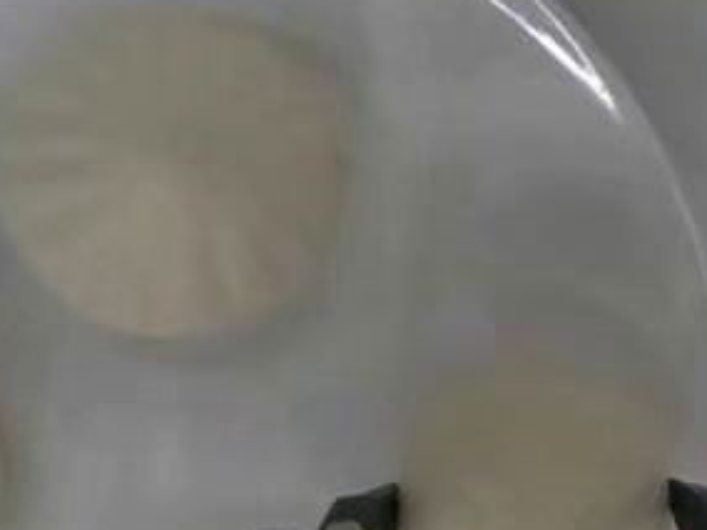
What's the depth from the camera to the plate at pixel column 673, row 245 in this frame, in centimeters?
24.4 cm.
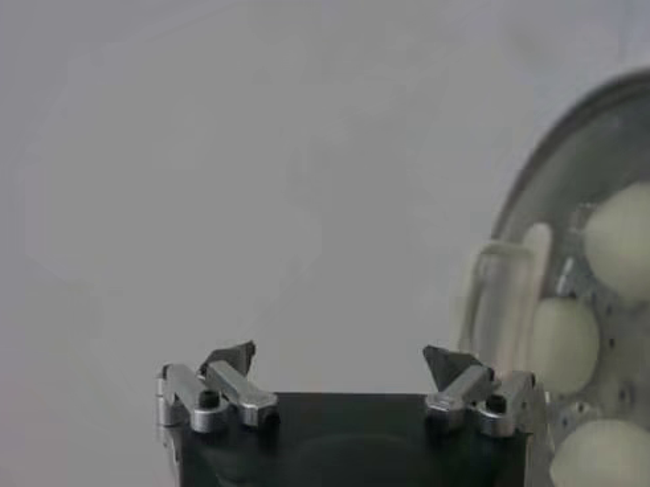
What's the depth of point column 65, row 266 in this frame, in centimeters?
62.7 cm.
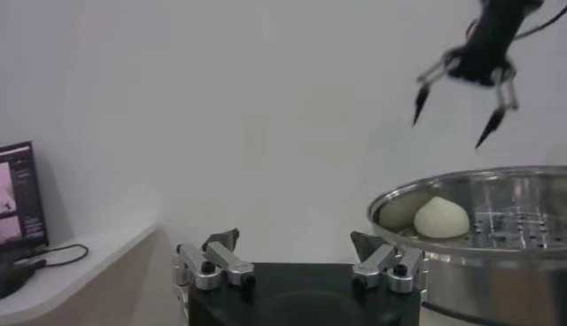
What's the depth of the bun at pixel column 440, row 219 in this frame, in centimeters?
44.5 cm.
